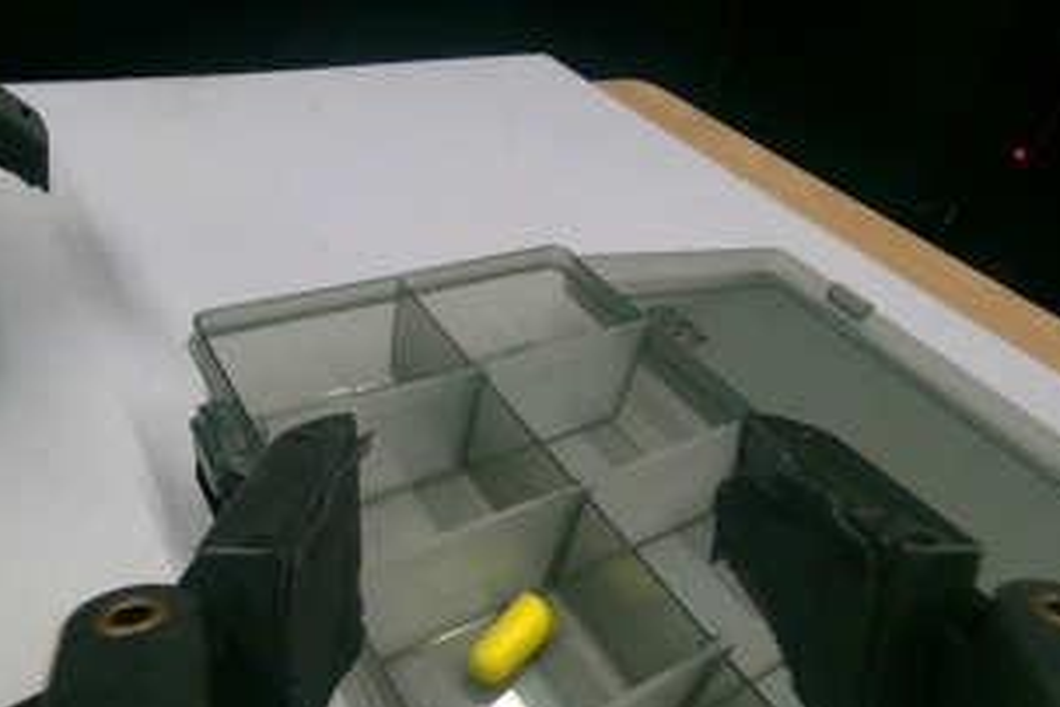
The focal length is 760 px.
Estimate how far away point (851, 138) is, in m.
1.361
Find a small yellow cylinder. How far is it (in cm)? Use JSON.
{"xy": [523, 628], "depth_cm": 18.4}
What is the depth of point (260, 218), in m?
0.336
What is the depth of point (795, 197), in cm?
47.8
